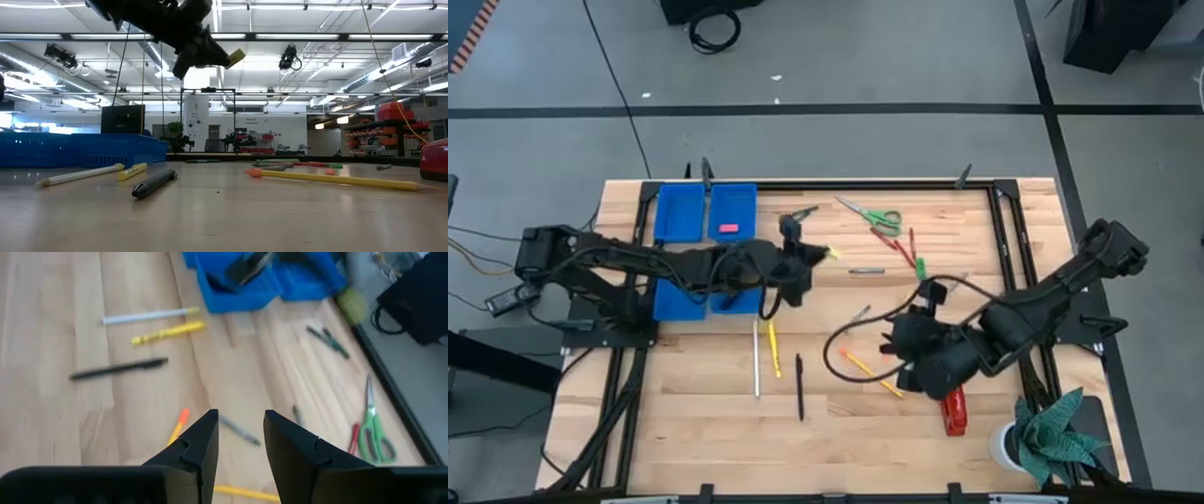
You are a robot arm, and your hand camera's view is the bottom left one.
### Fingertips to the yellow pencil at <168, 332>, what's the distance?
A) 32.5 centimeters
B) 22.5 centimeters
A

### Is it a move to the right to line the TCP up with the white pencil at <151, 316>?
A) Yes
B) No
B

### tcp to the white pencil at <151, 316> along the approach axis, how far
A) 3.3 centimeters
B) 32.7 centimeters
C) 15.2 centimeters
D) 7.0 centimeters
B

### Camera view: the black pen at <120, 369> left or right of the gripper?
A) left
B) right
A

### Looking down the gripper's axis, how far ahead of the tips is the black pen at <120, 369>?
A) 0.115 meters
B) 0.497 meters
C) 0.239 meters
C

